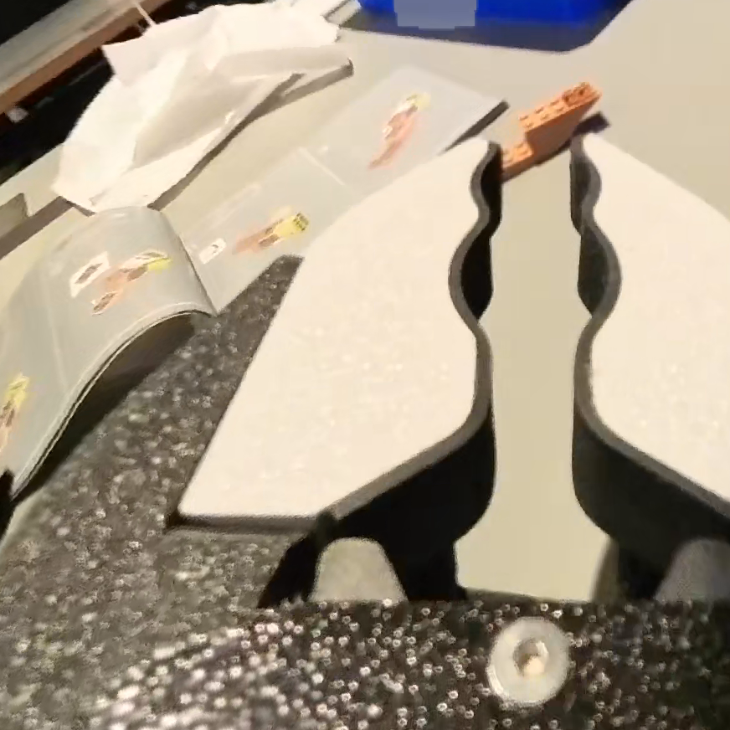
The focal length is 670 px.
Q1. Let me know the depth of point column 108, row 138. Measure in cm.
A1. approximately 59 cm

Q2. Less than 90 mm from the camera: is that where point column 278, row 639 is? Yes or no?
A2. yes

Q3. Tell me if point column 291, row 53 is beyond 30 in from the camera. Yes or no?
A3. no

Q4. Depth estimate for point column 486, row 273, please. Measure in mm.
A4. approximately 105 mm

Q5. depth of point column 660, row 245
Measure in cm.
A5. approximately 9 cm

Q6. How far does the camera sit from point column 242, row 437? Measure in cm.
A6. approximately 8 cm

